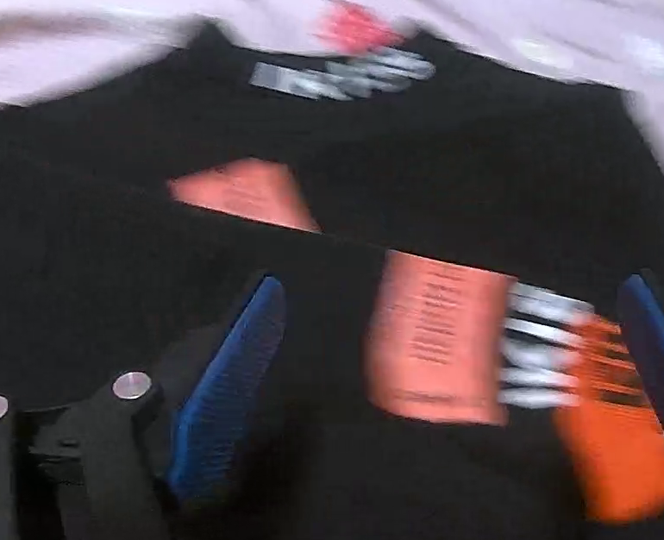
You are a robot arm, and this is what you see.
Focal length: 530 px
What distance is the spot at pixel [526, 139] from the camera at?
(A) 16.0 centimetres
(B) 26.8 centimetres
(B) 26.8 centimetres
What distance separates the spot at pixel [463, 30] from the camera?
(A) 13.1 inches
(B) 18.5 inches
(A) 13.1 inches
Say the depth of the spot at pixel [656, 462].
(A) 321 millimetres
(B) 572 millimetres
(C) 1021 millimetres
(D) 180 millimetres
(D) 180 millimetres
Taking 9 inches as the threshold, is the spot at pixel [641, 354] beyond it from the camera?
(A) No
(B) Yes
(A) No
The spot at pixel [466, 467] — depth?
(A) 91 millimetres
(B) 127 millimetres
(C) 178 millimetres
(C) 178 millimetres
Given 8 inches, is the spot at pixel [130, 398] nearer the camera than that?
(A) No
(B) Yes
(B) Yes
